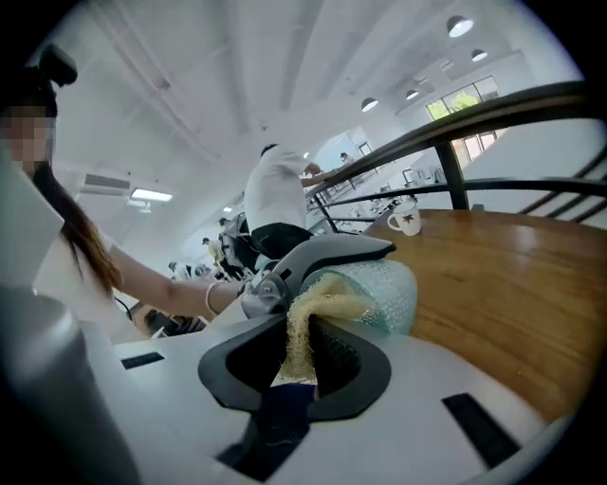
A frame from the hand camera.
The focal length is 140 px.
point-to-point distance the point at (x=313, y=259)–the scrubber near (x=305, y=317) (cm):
5
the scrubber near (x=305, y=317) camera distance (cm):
9
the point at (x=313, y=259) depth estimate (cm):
12
